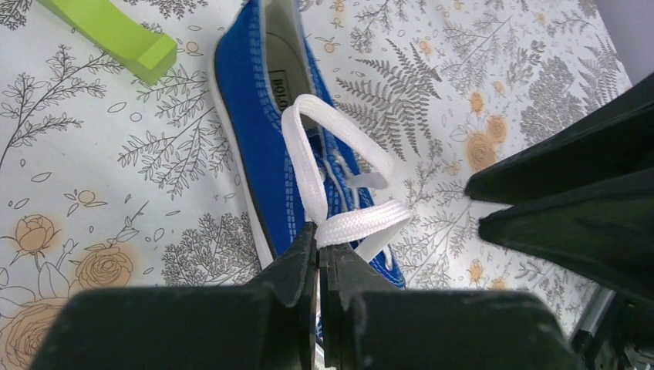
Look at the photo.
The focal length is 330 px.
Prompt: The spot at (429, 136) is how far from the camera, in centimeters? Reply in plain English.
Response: The depth is 31.2 centimetres.

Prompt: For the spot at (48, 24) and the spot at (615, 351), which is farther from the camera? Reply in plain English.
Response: The spot at (615, 351) is deeper.

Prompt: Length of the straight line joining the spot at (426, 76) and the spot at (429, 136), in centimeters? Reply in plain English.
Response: Approximately 5.9 centimetres.

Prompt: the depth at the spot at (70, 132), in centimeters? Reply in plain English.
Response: Close to 18.9 centimetres.

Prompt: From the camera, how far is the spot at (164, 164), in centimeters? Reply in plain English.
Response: That's 20.9 centimetres.

